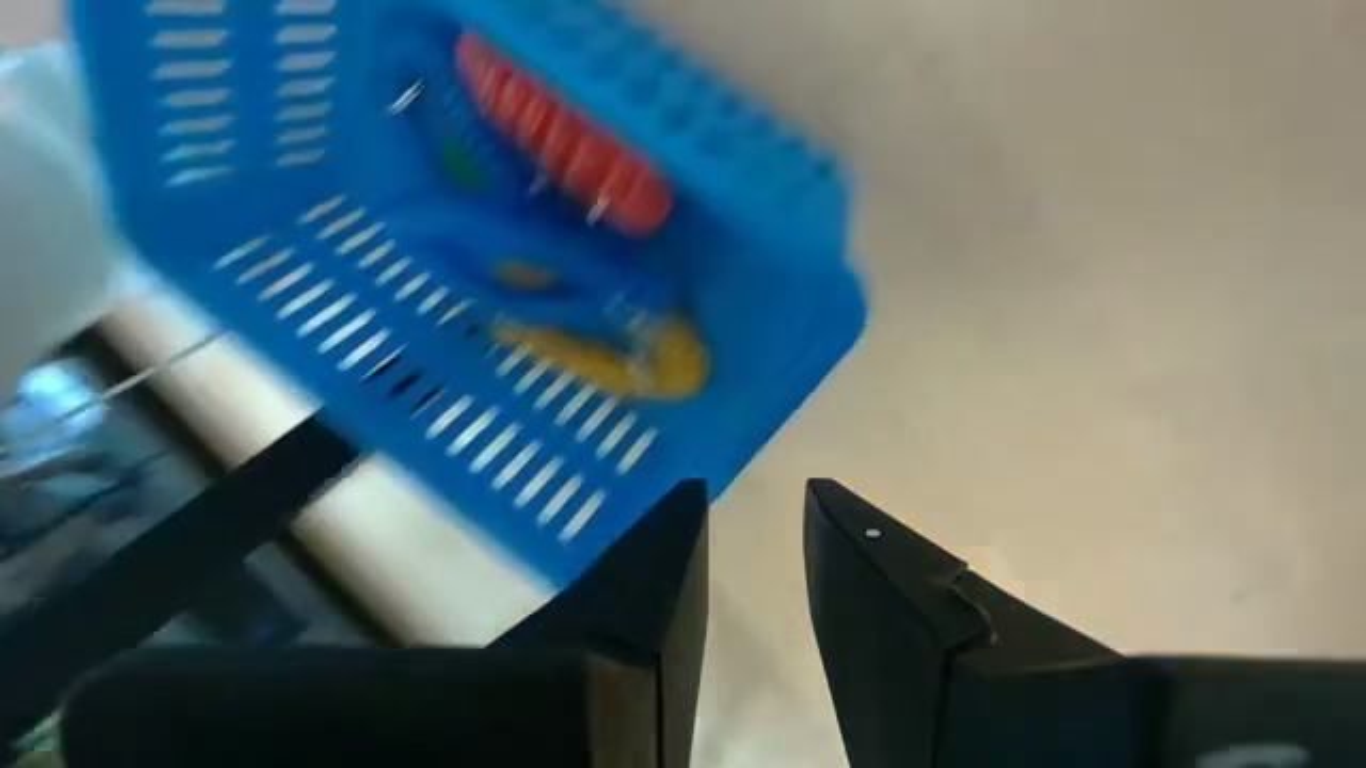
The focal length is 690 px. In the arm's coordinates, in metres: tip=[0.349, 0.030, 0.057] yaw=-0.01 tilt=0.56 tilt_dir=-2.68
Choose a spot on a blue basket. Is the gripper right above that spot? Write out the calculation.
Blue basket: at (267, 167)
Going straight down, the gripper lands at: (871, 339)
Offset right in the picture ≈ -0.154 m
Offset up in the picture ≈ 0.026 m
Picture right, in the arm's axes = (cos(yaw), sin(yaw)) = (cos(-0.01), sin(-0.01)) = (1.000, -0.010)
Picture up, in the arm's axes = (-sin(yaw), cos(yaw)) = (0.010, 1.000)
Move = offset right × picture right + offset up × picture up = -0.154 × (1.000, -0.010) + 0.026 × (0.010, 1.000) = (-0.154, 0.028) m
New position = tip + move = (0.349, 0.030) + (-0.154, 0.028) = (0.195, 0.058) m
Length of the move = √((-0.154)² + 0.028²) = 0.157 m
Lined up (within 0.02 m)? 0.157 ≥ 0.02, so no
